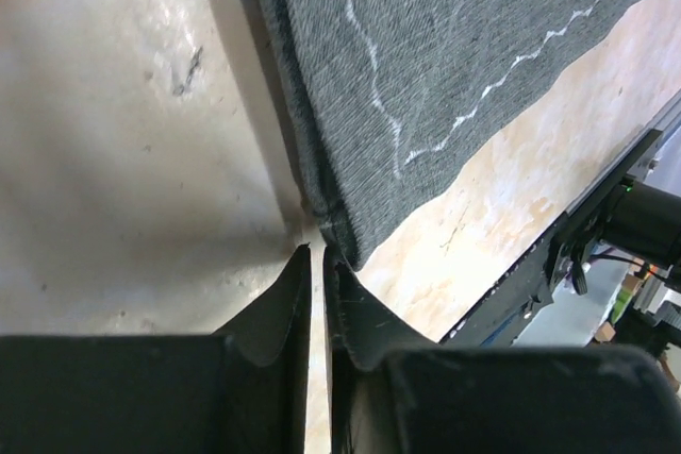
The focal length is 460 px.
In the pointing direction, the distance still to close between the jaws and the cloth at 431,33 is 5 cm.
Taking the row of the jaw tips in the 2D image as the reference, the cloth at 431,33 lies above it.
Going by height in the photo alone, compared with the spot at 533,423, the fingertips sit higher.
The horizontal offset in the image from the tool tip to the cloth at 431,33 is 3 cm to the right.
